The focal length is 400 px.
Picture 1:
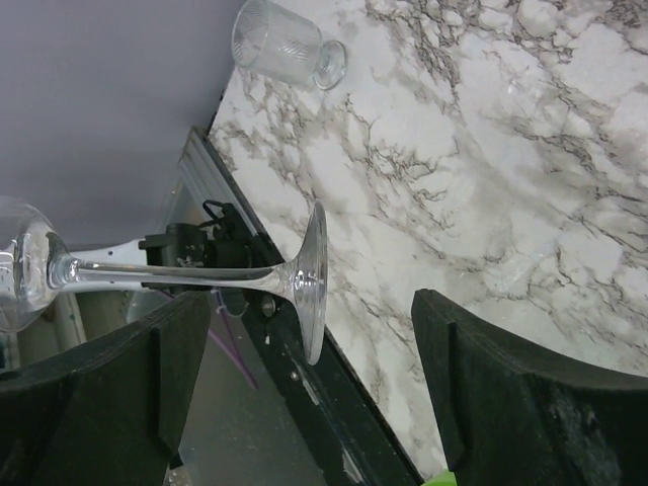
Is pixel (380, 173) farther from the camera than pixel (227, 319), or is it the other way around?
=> pixel (227, 319)
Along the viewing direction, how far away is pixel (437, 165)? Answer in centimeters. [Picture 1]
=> 37cm
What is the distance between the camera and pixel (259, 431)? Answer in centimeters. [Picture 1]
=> 59cm
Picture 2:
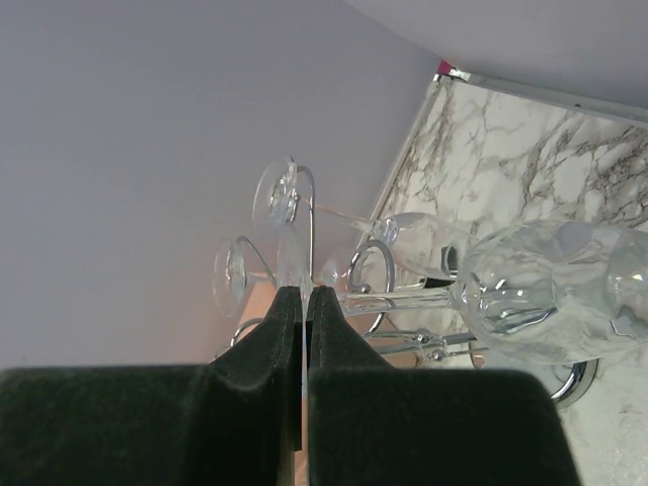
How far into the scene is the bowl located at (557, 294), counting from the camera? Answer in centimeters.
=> 16cm
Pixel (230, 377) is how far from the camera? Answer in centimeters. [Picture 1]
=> 64cm
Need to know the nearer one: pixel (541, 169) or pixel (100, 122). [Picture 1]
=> pixel (541, 169)
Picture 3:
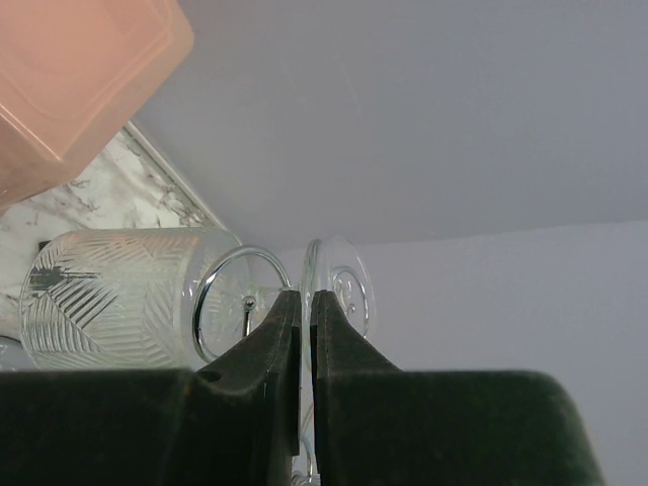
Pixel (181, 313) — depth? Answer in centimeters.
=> 14cm
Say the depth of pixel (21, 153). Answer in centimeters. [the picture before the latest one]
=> 46cm
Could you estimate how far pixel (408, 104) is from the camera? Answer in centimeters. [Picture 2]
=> 68cm
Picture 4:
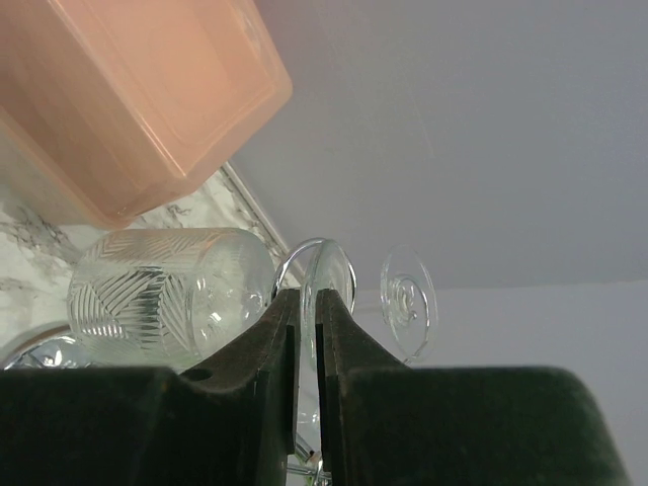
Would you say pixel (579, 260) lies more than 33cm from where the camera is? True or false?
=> true
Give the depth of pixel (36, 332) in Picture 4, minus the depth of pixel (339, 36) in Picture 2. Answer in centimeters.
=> -20cm
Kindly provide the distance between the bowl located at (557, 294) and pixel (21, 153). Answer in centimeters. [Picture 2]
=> 56cm
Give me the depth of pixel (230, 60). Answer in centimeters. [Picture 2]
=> 52cm
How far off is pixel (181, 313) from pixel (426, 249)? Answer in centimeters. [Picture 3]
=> 51cm
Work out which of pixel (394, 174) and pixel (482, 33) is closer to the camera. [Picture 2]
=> pixel (482, 33)
